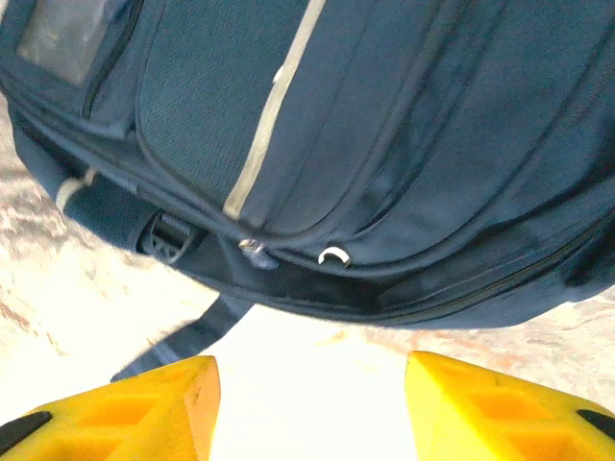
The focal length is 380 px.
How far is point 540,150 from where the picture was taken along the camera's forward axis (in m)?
0.129

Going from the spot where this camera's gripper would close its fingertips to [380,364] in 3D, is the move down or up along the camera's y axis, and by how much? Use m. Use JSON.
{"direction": "down", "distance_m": 0.048}

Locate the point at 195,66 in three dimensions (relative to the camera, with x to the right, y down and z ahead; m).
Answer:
(-0.053, -0.078, 0.176)

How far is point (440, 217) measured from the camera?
14.2 cm

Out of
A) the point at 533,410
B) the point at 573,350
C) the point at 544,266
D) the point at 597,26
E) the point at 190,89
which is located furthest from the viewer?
the point at 573,350

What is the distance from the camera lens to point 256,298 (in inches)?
8.16

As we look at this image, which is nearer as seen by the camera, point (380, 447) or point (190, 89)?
point (190, 89)

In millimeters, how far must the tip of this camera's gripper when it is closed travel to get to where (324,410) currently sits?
169

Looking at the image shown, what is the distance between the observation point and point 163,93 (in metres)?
0.188

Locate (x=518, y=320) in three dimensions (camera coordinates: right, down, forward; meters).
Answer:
(0.100, 0.043, 0.178)

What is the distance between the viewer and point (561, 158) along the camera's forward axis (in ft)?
0.430

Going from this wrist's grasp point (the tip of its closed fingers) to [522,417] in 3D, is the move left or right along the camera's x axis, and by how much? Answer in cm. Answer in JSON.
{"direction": "right", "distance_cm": 3.8}

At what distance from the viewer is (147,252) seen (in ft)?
0.816

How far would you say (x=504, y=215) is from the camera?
0.470 feet

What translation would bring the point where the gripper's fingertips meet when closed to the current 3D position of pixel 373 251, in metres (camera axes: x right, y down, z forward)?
(0.026, -0.027, 0.062)

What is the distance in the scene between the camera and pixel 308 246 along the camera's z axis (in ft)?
0.530

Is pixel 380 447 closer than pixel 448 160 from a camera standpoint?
No

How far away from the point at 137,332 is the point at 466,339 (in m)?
0.237

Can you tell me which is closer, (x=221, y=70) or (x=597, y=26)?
(x=597, y=26)

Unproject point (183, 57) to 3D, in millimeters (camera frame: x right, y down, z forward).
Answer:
(-61, -84, 181)

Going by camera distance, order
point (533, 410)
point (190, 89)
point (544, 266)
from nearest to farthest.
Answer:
point (533, 410)
point (544, 266)
point (190, 89)

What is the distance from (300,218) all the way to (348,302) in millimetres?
62

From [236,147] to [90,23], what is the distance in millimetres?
174

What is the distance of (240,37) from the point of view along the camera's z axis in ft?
0.525

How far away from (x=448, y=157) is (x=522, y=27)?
0.153 ft

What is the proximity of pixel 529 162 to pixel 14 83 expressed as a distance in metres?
0.332

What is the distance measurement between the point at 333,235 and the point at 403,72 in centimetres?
6.6
